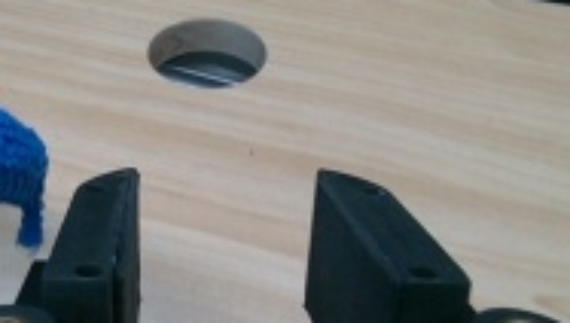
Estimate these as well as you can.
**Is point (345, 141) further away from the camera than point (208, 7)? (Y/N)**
N

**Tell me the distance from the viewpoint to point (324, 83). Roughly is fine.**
27 cm

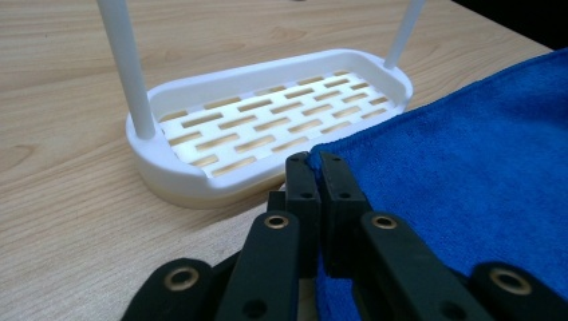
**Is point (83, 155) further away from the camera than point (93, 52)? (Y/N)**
N

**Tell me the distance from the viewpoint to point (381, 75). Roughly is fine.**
19 cm

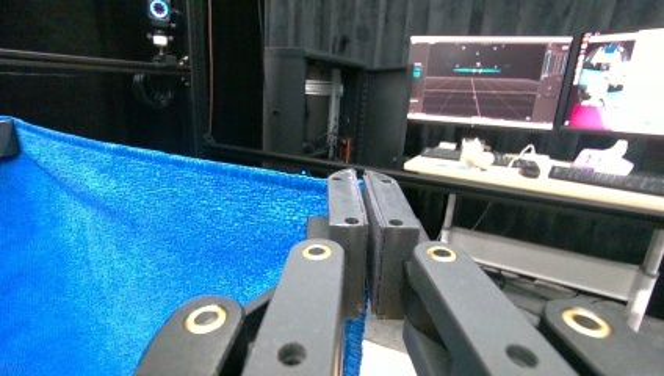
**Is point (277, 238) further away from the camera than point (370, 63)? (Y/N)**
N

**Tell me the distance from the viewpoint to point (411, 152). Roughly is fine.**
202 cm

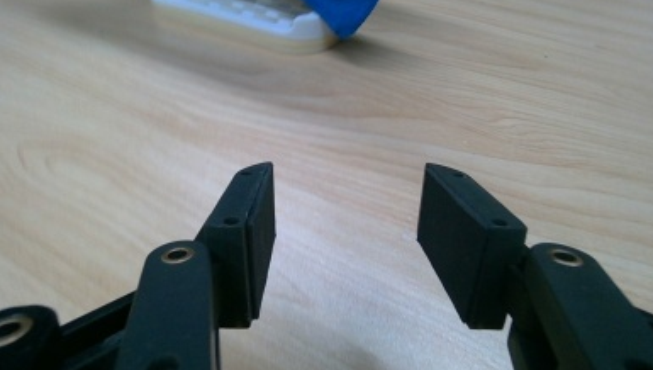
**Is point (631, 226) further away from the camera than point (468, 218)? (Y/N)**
Y

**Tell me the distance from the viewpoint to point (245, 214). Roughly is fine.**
8 cm

